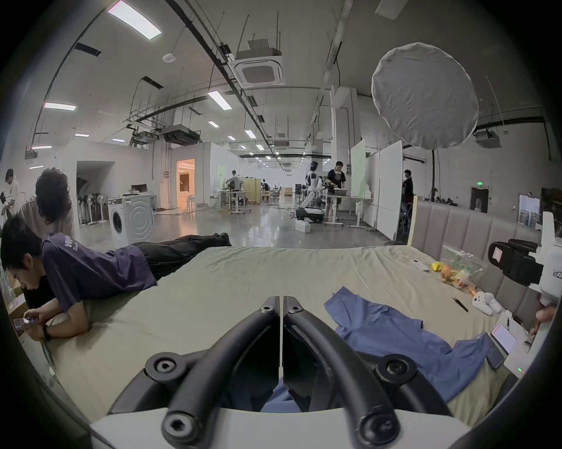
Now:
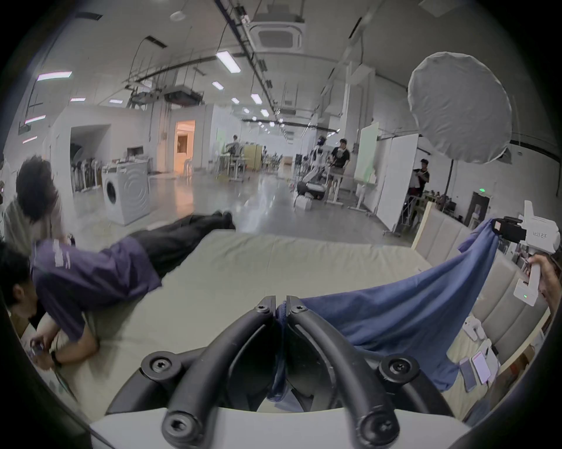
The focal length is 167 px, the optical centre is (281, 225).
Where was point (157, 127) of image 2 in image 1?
[159, 166]
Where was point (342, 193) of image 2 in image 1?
[341, 214]
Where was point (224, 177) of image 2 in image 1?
[226, 211]
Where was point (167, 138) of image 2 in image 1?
[170, 176]
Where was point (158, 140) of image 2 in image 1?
[161, 178]
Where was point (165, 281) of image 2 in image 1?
[160, 282]
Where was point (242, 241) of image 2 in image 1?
[235, 252]
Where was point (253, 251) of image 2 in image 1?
[244, 259]
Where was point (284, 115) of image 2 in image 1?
[278, 148]
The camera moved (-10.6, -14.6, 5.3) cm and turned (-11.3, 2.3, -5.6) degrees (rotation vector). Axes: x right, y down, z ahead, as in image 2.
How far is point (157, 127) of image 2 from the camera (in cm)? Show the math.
Same point in image 1: (159, 166)
Lens distortion: too large to triangulate
Depth ≈ 479.0 cm
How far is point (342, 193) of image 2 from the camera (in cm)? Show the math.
Same point in image 1: (341, 214)
Lens distortion: small
With the camera's turn undone = (341, 214) rotated by (11.3, -2.3, 5.6) degrees = (338, 186)
Disparity in y = 186 - 193 = -7 px, too small to triangulate
Depth ≈ 489.3 cm
